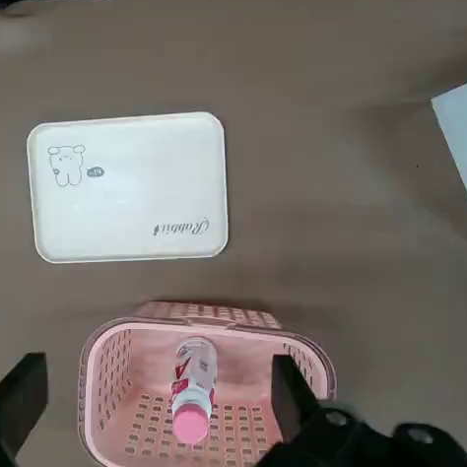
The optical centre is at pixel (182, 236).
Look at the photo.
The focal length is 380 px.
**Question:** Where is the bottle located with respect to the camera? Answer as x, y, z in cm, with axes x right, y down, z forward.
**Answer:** (2.0, 16.8, 53.5)

